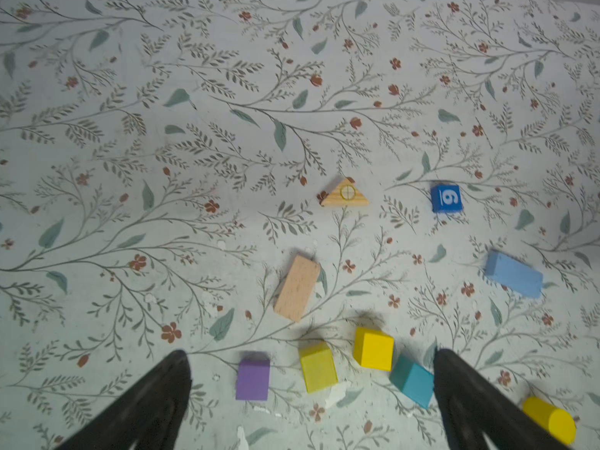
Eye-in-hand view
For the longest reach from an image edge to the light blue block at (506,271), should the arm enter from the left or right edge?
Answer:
Left
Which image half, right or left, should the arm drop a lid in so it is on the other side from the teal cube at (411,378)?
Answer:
Left
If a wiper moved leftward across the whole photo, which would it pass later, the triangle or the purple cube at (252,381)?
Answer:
The purple cube
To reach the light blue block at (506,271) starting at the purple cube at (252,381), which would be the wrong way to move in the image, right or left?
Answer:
Left
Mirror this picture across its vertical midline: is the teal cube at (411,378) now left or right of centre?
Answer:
Left
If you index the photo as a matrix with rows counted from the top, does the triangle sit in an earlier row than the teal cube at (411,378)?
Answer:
Yes
